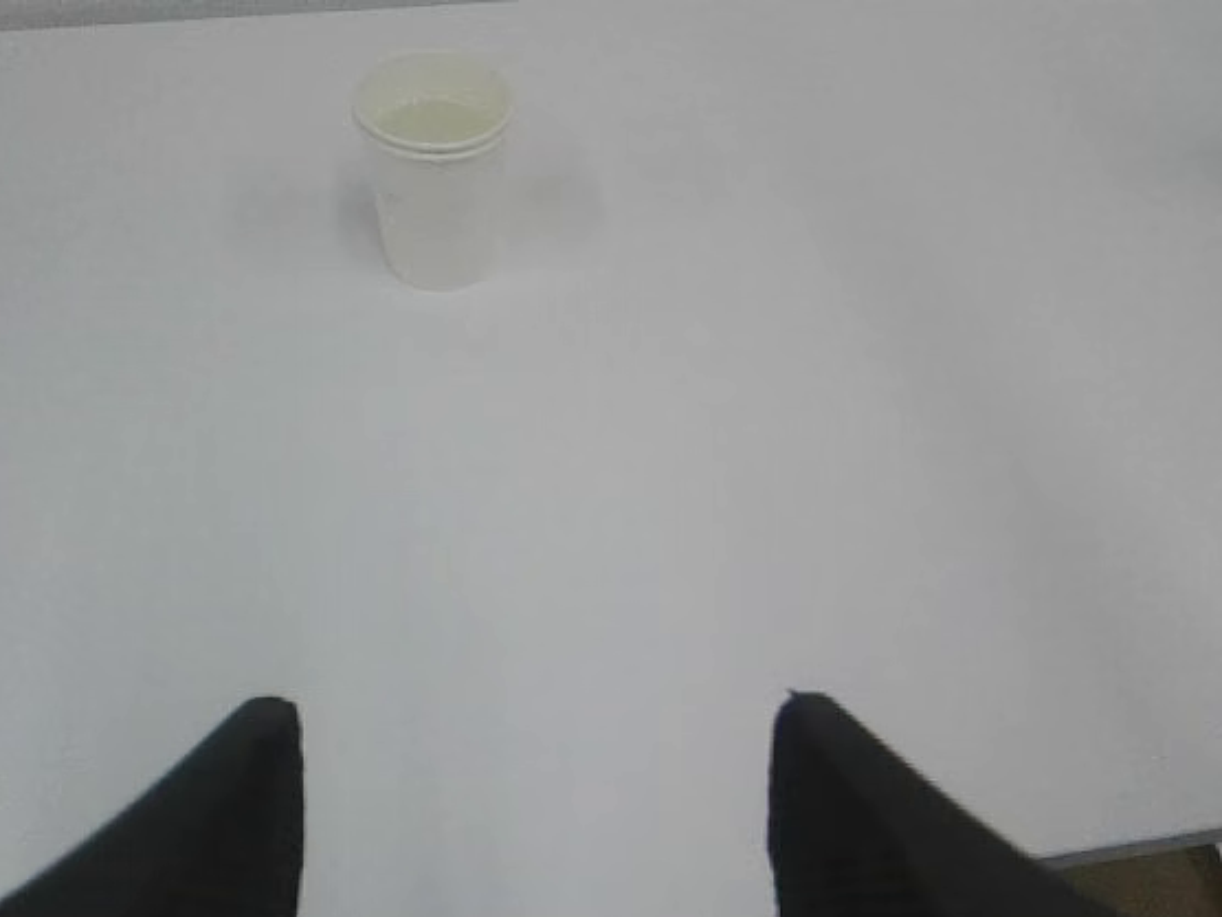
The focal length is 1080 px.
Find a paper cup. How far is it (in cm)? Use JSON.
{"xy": [436, 168], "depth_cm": 45.0}
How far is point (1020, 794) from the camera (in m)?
0.368
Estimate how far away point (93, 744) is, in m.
0.372
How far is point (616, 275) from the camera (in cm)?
52.7
